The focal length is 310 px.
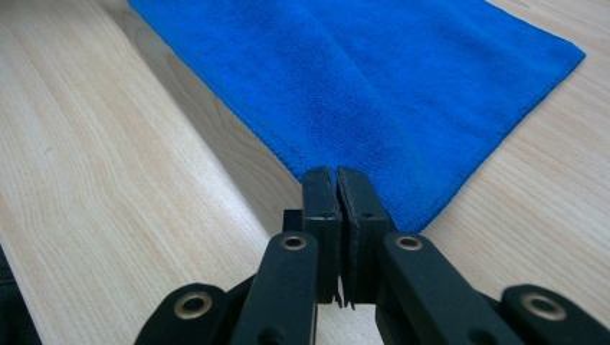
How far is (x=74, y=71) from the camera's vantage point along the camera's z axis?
0.697 ft

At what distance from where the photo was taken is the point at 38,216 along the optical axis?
0.514 ft

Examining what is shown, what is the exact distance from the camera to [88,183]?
167 mm

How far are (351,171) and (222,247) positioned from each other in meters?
0.083

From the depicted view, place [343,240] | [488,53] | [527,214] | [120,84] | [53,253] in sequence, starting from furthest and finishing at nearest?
[488,53]
[120,84]
[527,214]
[53,253]
[343,240]

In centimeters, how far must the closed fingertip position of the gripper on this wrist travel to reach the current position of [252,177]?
7.2

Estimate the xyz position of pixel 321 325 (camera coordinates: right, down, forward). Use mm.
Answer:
(8, 68, 137)

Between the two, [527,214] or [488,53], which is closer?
[527,214]

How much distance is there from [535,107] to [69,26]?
34.6 cm

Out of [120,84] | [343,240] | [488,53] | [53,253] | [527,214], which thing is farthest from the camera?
[488,53]

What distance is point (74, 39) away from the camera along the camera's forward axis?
23.0cm

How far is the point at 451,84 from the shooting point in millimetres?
220

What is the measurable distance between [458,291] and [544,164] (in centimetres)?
17.9

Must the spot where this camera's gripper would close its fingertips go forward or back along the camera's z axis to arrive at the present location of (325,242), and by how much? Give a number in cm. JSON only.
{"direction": "back", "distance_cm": 3.5}

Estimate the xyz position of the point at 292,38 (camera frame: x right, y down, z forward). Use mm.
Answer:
(-8, -96, 223)

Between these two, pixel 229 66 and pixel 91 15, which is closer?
pixel 229 66

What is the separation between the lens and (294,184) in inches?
6.79

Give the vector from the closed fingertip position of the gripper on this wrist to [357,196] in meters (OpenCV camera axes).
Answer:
(0.006, 0.000, -0.026)

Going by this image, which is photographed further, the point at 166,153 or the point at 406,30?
the point at 406,30

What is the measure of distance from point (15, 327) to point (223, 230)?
92mm

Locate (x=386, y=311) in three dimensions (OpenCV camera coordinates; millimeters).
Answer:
(19, 32, 71)

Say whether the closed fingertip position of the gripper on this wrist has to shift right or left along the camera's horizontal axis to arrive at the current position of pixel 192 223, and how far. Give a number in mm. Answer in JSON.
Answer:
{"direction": "left", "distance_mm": 66}

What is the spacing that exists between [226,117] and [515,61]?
0.218 metres

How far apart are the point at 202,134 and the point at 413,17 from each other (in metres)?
0.198

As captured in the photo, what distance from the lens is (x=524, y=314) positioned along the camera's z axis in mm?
52

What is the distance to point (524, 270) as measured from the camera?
152 mm

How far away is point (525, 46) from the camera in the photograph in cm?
24.6
